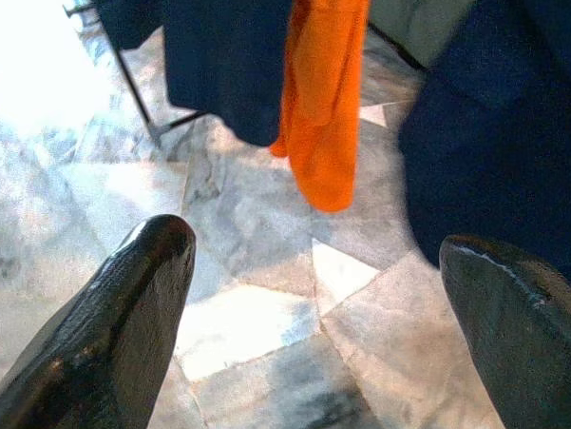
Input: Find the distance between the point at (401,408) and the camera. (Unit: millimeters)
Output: Its depth is about 662 mm.
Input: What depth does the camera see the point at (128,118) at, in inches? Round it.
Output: Around 42 in.
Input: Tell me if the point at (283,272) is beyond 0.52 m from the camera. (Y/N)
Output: Y
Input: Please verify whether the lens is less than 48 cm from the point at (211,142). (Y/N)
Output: N
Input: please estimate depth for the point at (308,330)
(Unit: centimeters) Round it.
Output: Maybe 74 cm.
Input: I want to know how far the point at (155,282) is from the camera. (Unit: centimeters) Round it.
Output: It's roughly 7 cm from the lens.
